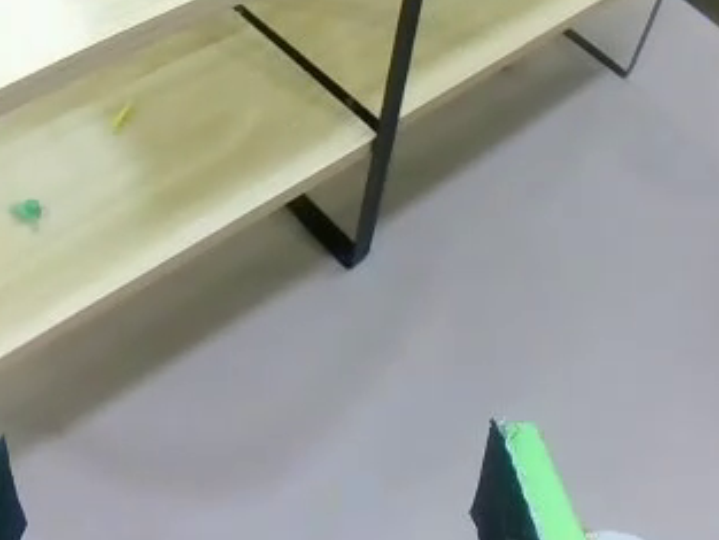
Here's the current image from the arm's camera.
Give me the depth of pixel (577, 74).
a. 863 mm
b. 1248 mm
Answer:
a. 863 mm
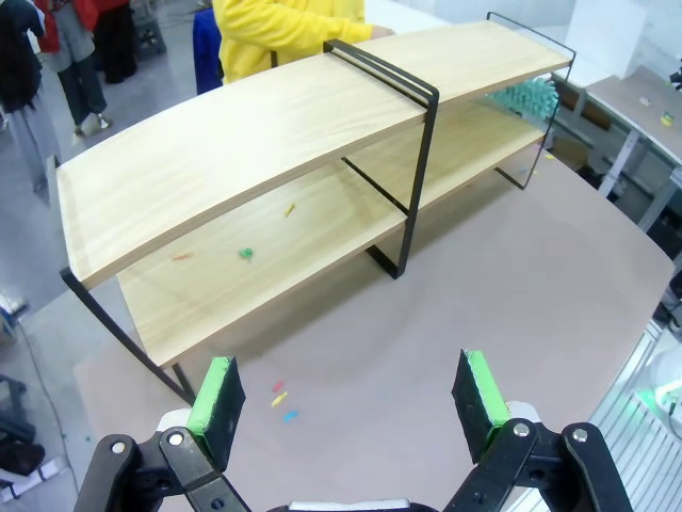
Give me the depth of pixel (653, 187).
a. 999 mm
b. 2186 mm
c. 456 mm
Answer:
b. 2186 mm
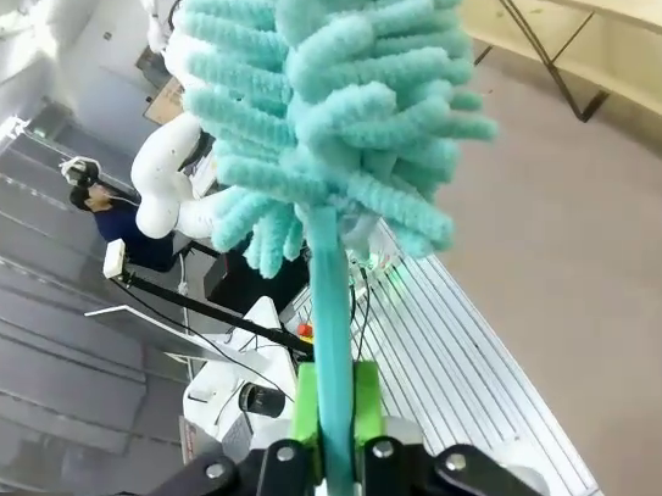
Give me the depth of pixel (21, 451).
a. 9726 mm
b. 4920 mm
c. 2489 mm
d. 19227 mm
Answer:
c. 2489 mm
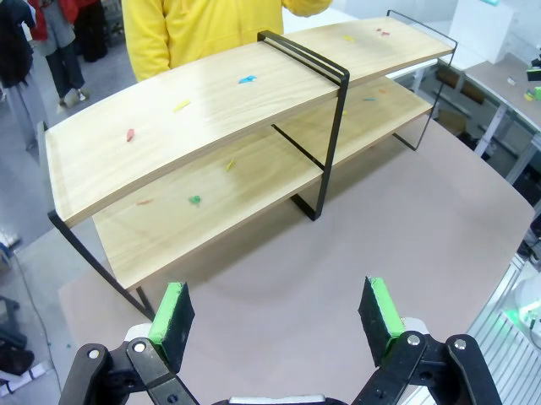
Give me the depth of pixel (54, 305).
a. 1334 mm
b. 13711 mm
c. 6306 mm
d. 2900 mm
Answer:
a. 1334 mm
